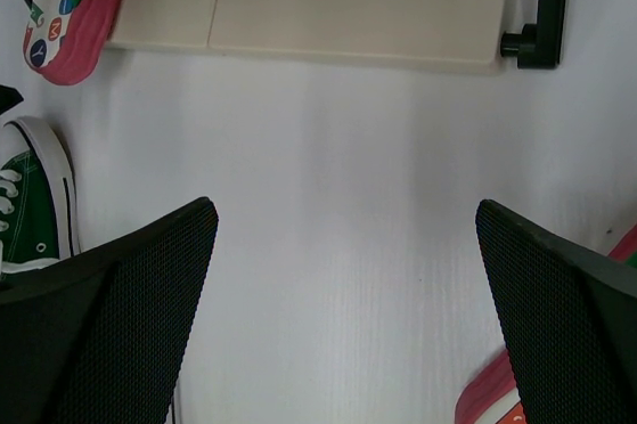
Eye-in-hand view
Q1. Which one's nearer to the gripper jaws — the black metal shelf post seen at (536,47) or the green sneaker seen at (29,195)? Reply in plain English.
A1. The closer one is the black metal shelf post.

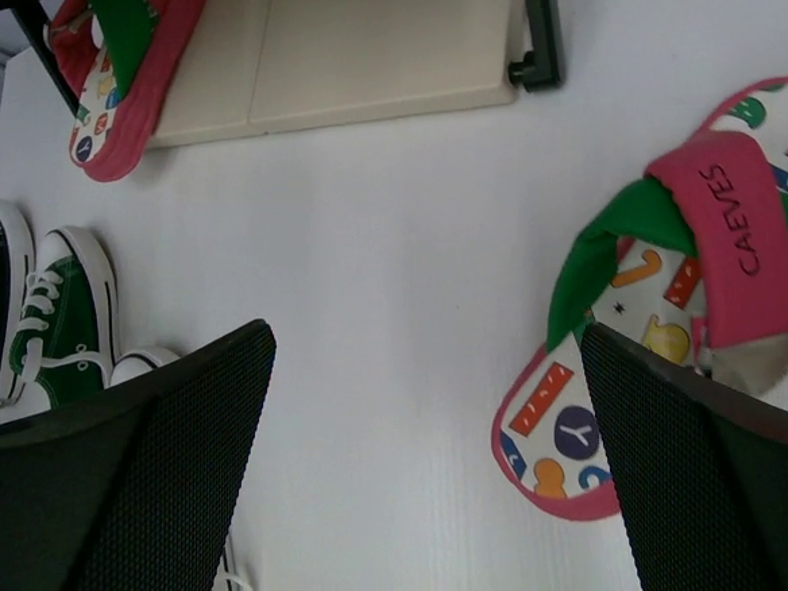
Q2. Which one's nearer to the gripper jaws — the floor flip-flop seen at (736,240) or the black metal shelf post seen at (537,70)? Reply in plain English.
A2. The closer one is the floor flip-flop.

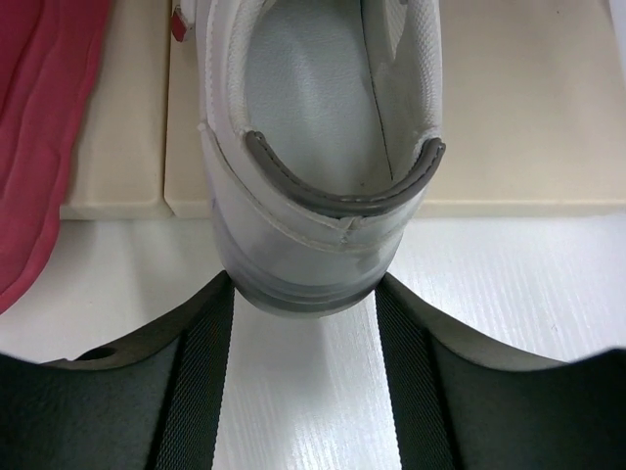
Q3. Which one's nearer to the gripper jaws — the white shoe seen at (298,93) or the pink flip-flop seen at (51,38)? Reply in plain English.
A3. The closer one is the white shoe.

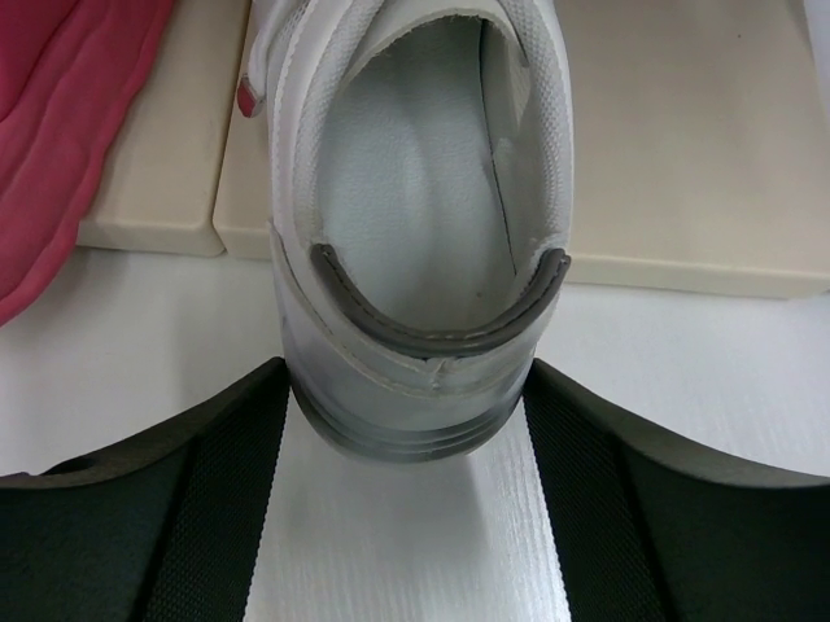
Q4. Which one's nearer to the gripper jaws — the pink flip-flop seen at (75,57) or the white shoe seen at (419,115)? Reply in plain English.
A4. The closer one is the white shoe.

